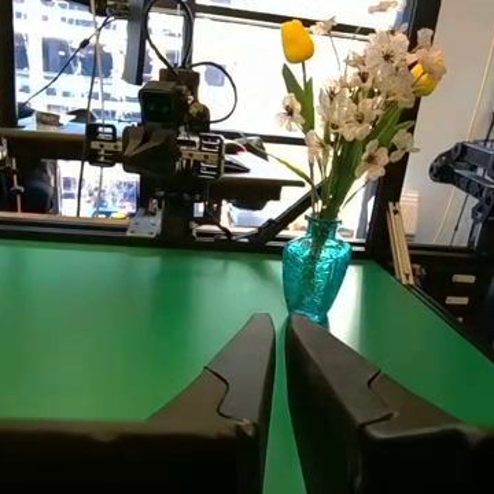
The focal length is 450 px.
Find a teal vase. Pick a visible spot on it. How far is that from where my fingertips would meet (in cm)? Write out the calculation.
Where the fingertips would meet: at (281, 329), depth ≈ 11.0 cm
Teal vase: at (316, 258), depth ≈ 53.0 cm
Ahead = object depth - fingertip depth = 53.0 - 11.0 = 42.0 cm
Right of the fingertips ≈ 8.1 cm
Down from the fingertips ≈ -1.1 cm
Straight-line distance = sqrt(ahead^2 + right^2 + down^2) = sqrt(42.0^2 + 8.1^2 + (-1.1)^2) = 42.8 cm
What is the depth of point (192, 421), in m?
0.057
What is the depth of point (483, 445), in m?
0.035
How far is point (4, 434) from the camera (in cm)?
3.4
